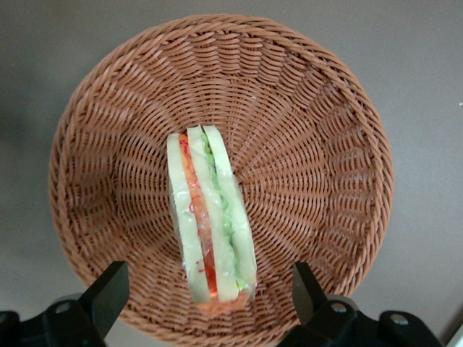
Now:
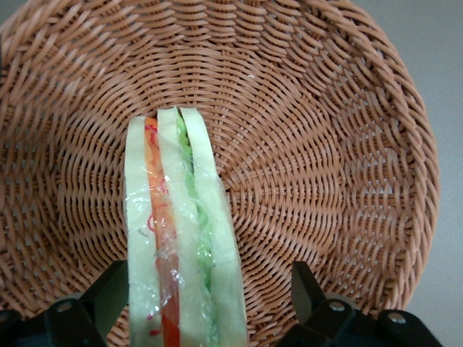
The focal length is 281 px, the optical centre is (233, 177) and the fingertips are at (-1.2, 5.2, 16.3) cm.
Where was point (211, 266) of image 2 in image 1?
[232, 232]
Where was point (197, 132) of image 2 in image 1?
[216, 144]
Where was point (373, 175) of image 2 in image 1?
[348, 167]
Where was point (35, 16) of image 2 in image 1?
[104, 72]
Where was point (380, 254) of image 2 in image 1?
[355, 225]
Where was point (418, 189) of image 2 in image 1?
[377, 176]
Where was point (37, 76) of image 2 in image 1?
[103, 111]
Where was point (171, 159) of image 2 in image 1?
[200, 164]
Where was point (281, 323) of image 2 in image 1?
[285, 281]
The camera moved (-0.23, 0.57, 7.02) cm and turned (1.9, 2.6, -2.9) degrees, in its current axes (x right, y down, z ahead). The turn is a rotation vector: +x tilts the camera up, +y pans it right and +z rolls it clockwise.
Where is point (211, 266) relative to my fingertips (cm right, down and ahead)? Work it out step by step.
Match in image 1: (232, 232)
Lens distortion: small
Without the rotation = (232, 232) rotated by (-1.9, -2.6, 2.9) degrees = (216, 241)
Parallax in y = 241 − 266 = -25 px
Pixels from centre = 241 − 177 = 64 px
Depth = (focal length × move down − pixels from centre × move ahead) / parallax = (281 × 0.57 − 64 × 7.02) / (-25) = (160.17 − 449.28) / (-25) = -289.11 / (-25) = 11.6 cm
Right of the camera = (x − centre x) × depth / focal length = (211 − 233) × 11.6 / 281 = -0.9 cm
Down from the camera = (y − centre y) × depth / focal length = (266 − 177) × 11.6 / 281 = 3.7 cm
Offset = (right, down, depth) − fingertips = (-0.9, 3.7, 11.6) − (-1.2, 5.2, 16.3) = (0.3, -1.5, -4.7) cm
Would closing now pinch that exact spot? no
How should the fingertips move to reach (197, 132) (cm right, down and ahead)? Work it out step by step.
Match in image 1: (216, 144)
Lens distortion: small
Without the rotation = (216, 144) rotated by (-1.9, -2.6, 2.9) degrees = (205, 152)
Parallax in y = 152 − 132 = 20 px
Pixels from centre = 152 − 177 = -25 px
Depth = (focal length × move down − pixels from centre × move ahead) / parallax = (281 × 0.57 − (-25) × 7.02) / 20 = (160.17 − (-175.5)) / 20 = 335.67 / 20 = 16.8 cm
Right of the camera = (x − centre x) × depth / focal length = (197 − 233) × 16.8 / 281 = -2.2 cm
Down from the camera = (y − centre y) × depth / focal length = (132 − 177) × 16.8 / 281 = -2.7 cm
Offset = (right, down, depth) − fingertips = (-2.2, -2.7, 16.8) − (-1.2, 5.2, 16.3) = (-1.0, -7.9, 0.5) cm
Would closing now pinch that exact spot? no
